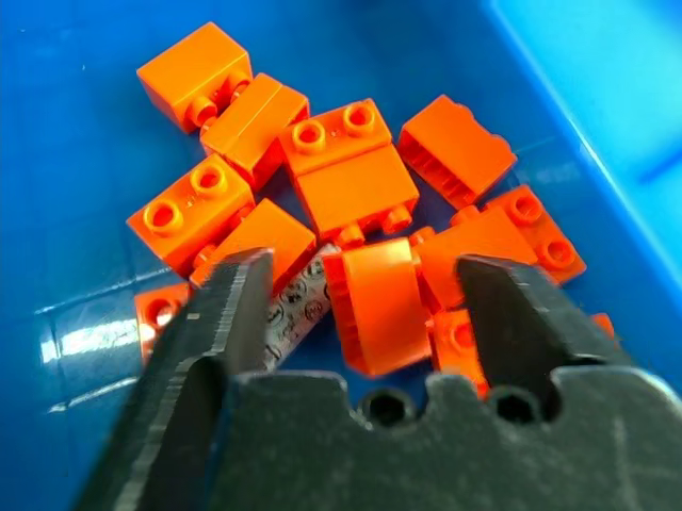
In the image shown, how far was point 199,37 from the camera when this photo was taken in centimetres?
13.3

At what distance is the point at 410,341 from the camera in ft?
0.337

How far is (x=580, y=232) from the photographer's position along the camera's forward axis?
0.411ft

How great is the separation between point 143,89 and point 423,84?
9.8cm

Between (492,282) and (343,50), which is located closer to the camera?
(492,282)

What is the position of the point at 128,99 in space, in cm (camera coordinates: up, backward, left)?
(5.3, -14.3, 7.2)

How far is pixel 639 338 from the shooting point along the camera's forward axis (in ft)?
0.374

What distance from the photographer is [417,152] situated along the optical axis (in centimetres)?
13.0

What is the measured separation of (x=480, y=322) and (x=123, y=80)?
14.1 cm

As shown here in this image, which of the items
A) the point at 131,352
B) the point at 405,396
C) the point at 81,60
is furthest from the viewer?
the point at 81,60

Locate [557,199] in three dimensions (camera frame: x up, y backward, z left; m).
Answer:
(0.017, -0.129, -0.068)

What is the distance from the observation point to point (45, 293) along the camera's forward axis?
0.389 feet

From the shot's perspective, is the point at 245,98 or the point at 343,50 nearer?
the point at 245,98

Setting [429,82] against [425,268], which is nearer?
[425,268]

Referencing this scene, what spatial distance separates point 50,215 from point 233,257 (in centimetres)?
6.7

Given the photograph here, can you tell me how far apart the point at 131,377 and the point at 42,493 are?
0.032m

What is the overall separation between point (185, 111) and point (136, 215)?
0.040m

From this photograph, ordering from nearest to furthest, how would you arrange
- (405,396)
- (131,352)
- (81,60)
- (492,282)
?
(405,396) < (492,282) < (131,352) < (81,60)

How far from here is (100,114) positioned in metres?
0.140

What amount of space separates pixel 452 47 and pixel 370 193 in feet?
0.252

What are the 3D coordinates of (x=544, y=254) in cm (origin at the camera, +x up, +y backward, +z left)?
(0.0, -11.6, -5.7)

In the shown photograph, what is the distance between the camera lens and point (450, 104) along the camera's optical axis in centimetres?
12.8

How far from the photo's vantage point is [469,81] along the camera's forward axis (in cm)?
14.7
